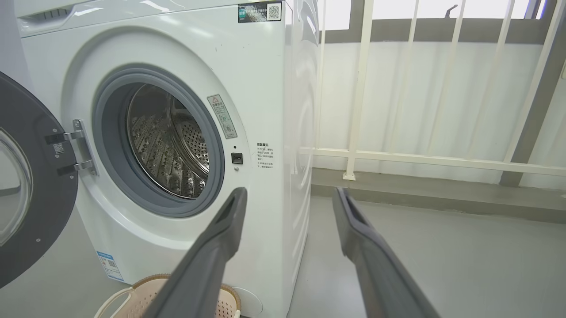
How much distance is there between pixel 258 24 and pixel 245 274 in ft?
1.62

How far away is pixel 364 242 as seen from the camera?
7.2cm

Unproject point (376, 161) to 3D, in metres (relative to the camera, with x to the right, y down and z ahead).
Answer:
(0.575, 0.021, 1.309)

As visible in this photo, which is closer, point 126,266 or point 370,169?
point 126,266

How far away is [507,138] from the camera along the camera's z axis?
1076mm

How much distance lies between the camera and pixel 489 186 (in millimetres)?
1227

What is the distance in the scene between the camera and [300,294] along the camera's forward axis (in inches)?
24.90

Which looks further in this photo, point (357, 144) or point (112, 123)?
point (357, 144)

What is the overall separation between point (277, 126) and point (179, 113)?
0.54 meters

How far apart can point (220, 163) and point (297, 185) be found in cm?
18.8

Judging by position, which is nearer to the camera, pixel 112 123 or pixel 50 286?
pixel 112 123

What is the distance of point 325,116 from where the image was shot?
1.22 meters

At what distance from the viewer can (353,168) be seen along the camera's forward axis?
1191mm

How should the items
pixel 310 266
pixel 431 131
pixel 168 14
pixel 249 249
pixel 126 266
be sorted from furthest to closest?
pixel 431 131 → pixel 310 266 → pixel 126 266 → pixel 249 249 → pixel 168 14

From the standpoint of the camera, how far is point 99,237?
59.1 cm

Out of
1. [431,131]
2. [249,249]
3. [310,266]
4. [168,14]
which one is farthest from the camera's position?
[431,131]

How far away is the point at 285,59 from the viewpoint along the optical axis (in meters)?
0.32

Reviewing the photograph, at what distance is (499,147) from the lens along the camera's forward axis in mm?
1100

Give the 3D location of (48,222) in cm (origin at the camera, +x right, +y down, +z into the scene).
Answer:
(-50.3, 14.0, 44.2)

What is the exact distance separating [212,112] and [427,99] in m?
1.14

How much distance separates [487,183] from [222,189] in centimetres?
154.0

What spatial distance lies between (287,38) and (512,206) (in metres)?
1.45

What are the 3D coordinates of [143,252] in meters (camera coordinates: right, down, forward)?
(-0.361, 0.248, 0.556)
